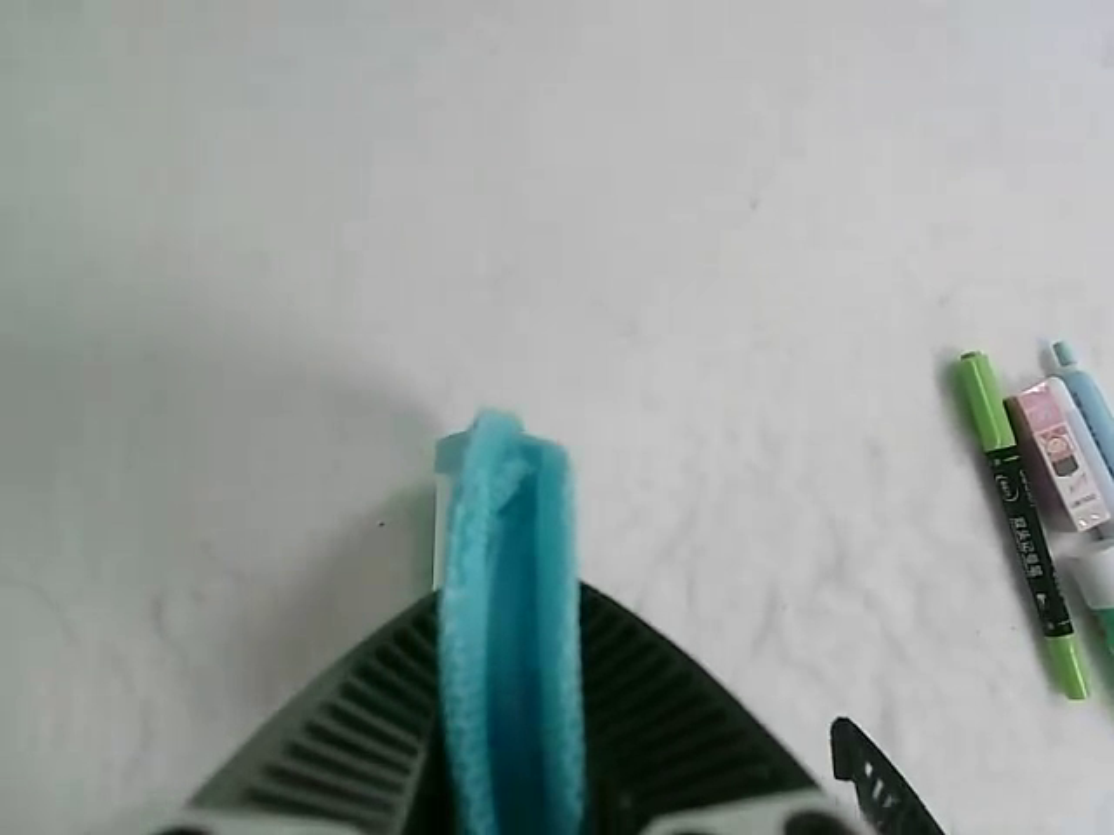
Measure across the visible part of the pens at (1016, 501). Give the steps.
Physical size ≈ 13.4 cm
Endpoints: (967, 353), (1081, 698)
Apparent size = √((1081 − 967)² + (698 − 353)²) = 363 px
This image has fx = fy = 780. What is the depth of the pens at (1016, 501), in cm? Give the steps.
Depth = focal length × physical size / apparent size = 780 × 13.4 / 363 = 28.8 cm
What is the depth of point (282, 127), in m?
0.301
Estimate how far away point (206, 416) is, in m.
0.289
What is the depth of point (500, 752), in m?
0.095
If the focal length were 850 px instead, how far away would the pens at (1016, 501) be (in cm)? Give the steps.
Depth = focal length × physical size / apparent size = 850 × 13.4 / 363 = 31.4 cm
